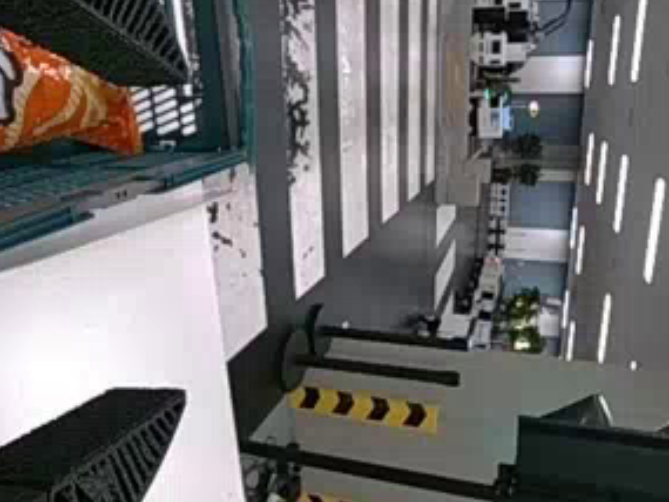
real distance the spot at (x=294, y=254) to the spot at (x=336, y=266)	0.65 m
real distance the spot at (x=280, y=170) to the spot at (x=247, y=287)	0.60 m
real distance the spot at (x=573, y=435) to the spot at (x=259, y=224)	1.52 m
the spot at (x=259, y=224) camera distance	2.34 m
